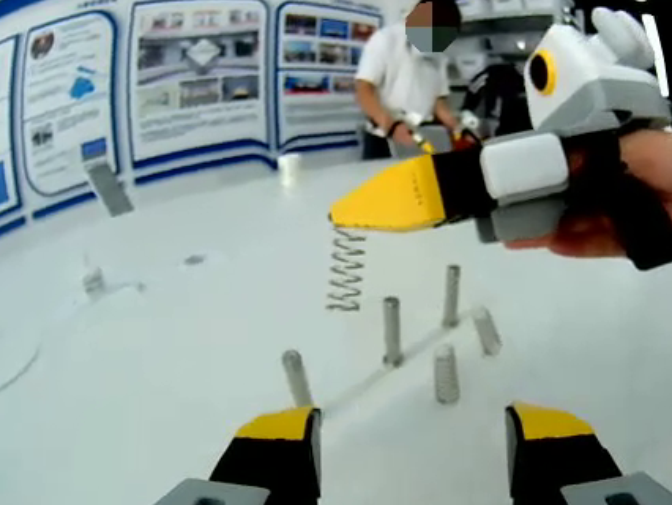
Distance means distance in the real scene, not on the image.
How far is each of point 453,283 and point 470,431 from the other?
0.424 ft

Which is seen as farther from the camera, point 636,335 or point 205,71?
point 205,71

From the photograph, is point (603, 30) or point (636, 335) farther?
point (636, 335)

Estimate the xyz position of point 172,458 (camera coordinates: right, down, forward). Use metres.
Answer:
(-0.119, 0.134, 0.176)

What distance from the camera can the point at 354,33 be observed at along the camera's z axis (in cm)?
228.3

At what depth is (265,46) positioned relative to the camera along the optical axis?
197.1cm

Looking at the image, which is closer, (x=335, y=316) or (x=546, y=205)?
(x=546, y=205)

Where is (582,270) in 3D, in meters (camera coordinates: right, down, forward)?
(0.316, 0.025, 0.347)

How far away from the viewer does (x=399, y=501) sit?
0.14m

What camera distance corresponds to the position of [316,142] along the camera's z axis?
2.47 metres

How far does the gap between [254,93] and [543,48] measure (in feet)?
7.45

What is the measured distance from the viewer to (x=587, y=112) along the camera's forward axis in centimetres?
11.1

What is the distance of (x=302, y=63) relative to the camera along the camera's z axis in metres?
2.17

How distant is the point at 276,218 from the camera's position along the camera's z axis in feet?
2.17

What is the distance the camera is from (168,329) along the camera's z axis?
32.2 cm

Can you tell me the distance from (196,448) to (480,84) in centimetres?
258.1

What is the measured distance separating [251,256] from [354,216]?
15.07 inches

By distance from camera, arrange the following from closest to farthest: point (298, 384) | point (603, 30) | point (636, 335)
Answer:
point (603, 30) < point (298, 384) < point (636, 335)

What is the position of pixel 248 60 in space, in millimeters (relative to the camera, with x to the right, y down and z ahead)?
(-654, -1268, 1954)

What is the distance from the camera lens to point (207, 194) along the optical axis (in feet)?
3.15

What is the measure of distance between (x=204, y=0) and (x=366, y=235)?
2.15 metres

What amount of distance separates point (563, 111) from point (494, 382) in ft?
0.63

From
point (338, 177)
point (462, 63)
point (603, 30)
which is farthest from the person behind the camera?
point (462, 63)
